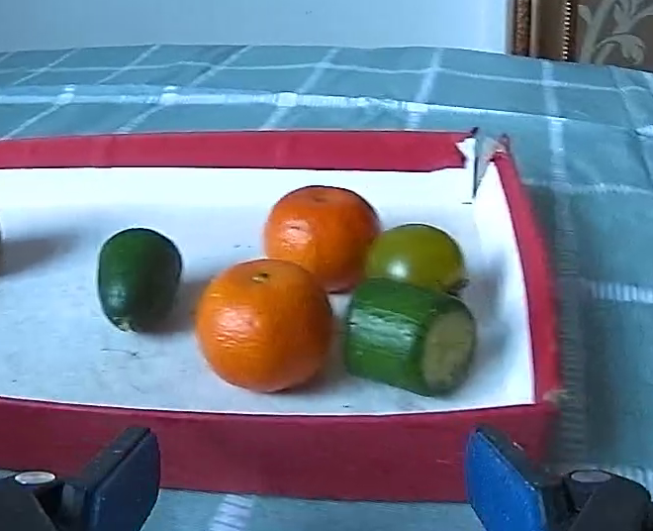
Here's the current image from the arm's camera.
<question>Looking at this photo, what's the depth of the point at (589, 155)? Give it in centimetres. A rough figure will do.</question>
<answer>40 centimetres or so.</answer>
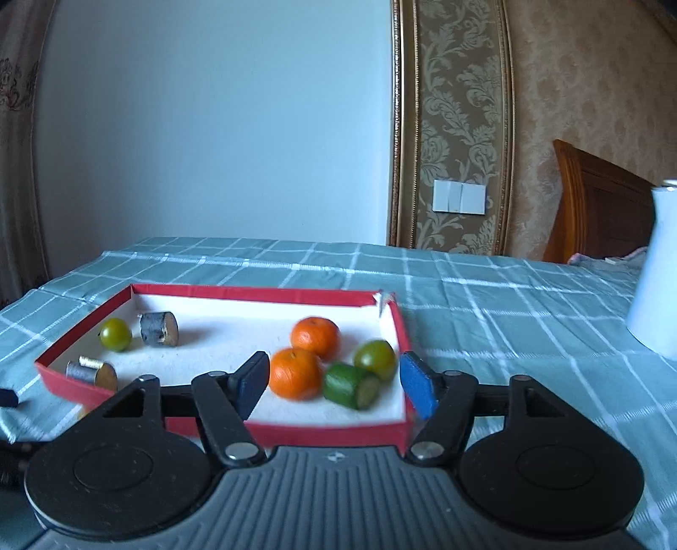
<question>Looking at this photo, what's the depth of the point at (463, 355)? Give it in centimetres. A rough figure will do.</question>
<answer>28 centimetres or so.</answer>
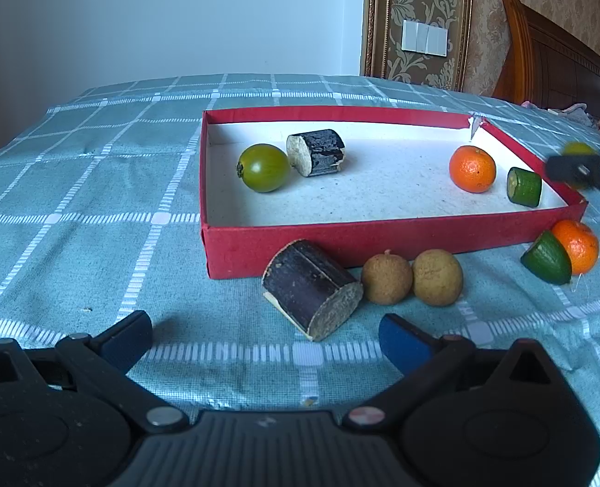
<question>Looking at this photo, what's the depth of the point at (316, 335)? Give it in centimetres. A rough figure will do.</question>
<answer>14 centimetres or so.</answer>
